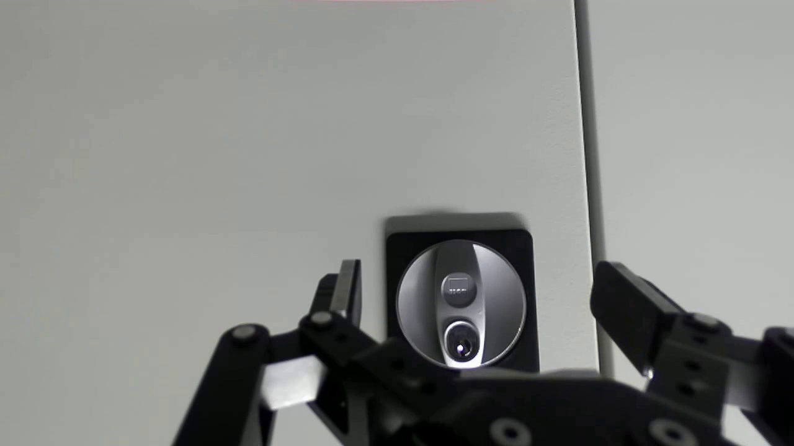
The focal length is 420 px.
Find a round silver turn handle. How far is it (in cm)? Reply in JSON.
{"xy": [461, 303], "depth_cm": 23.6}
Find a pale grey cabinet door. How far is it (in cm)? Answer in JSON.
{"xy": [248, 155], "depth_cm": 27.9}
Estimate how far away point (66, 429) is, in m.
0.28
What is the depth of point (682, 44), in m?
0.25
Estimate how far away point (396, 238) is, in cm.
25.7
